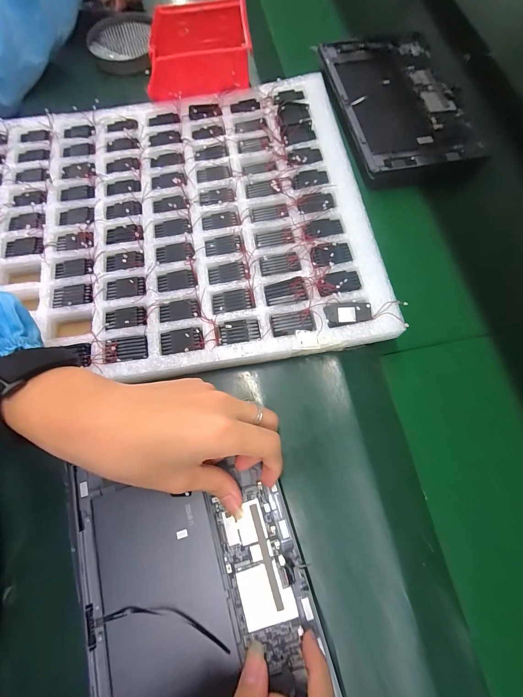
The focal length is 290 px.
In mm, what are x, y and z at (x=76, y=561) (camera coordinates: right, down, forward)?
(-144, 166, 230)

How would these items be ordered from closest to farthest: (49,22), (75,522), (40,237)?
(75,522)
(40,237)
(49,22)

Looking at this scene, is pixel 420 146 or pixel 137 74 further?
pixel 137 74

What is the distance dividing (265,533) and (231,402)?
0.115 meters

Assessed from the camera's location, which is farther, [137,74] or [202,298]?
[137,74]

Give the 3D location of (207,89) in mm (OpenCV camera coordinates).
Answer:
(-74, -356, 405)

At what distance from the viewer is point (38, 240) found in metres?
0.332

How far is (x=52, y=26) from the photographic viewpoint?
16.80 inches

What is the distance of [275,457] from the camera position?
213 mm

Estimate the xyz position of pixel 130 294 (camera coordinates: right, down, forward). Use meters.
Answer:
(-0.135, -0.056, 0.303)

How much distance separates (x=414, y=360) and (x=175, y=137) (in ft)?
1.666

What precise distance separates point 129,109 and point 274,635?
1.938ft

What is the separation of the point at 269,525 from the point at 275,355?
144 millimetres

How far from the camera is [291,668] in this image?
212 millimetres

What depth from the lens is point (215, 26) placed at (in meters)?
0.416

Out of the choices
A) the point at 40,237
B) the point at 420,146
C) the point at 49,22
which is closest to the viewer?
the point at 40,237

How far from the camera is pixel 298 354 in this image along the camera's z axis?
28.2cm

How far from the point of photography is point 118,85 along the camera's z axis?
48.2cm

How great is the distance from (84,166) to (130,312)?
21.5cm

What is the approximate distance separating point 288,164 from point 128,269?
0.220 meters

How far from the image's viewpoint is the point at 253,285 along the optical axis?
300mm

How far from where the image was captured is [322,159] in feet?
1.145
